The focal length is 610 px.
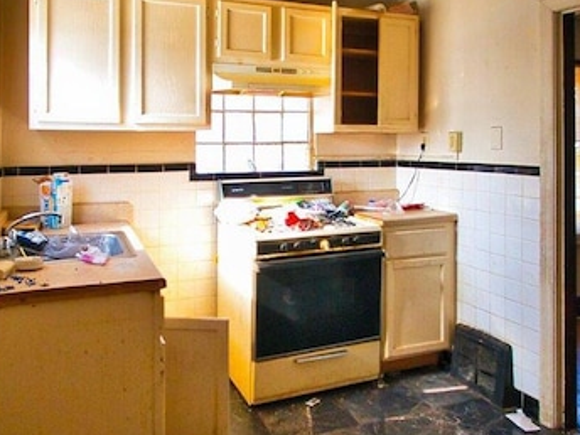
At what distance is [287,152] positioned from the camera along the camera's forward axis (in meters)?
3.99

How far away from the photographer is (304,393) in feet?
10.6

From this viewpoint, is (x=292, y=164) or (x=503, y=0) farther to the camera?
(x=292, y=164)

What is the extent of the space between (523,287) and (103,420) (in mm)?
2093

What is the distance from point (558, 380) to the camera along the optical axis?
282cm

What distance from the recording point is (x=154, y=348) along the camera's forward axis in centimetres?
200

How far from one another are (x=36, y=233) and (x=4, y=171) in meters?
0.76

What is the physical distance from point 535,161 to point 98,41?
2.21 m

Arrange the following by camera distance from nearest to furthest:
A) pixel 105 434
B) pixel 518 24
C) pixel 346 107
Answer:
1. pixel 105 434
2. pixel 518 24
3. pixel 346 107

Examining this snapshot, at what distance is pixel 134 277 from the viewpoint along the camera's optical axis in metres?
2.00

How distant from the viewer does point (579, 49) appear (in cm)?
477

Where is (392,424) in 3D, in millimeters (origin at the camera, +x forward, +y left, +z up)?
(2915, -499, -1008)

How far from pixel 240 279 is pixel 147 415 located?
4.32ft

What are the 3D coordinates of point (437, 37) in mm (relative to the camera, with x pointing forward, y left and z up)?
(3708, -897, 1083)

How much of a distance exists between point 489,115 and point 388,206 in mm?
897

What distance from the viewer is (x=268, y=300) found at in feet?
10.1

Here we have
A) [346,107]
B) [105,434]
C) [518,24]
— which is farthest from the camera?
[346,107]

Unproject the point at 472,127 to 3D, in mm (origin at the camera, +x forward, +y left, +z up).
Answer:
(3391, -1026, 503)

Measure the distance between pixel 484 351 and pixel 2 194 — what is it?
2.68m

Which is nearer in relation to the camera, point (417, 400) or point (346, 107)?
point (417, 400)

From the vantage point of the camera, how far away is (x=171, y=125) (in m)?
3.30

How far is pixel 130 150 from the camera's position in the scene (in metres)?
3.52

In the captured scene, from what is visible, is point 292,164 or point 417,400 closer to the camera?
point 417,400
